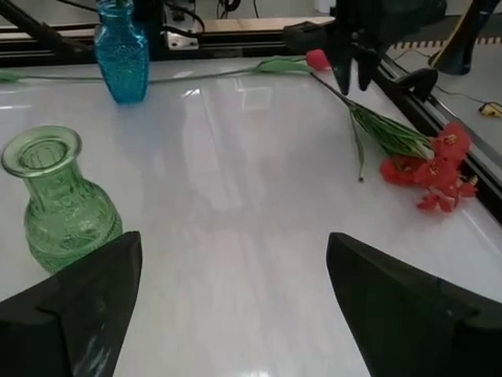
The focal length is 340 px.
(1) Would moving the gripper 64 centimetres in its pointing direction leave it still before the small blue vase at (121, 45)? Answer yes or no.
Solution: No
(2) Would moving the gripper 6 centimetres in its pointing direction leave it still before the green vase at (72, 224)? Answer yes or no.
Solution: Yes
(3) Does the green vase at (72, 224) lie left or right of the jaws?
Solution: Left
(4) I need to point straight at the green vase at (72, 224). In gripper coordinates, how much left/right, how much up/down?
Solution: Left 10.6 centimetres and down 5.2 centimetres
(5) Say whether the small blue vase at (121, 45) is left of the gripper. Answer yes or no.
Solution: Yes
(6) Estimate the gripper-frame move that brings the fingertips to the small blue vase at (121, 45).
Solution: Left 11.7 centimetres, up 7.9 centimetres and forward 37.3 centimetres
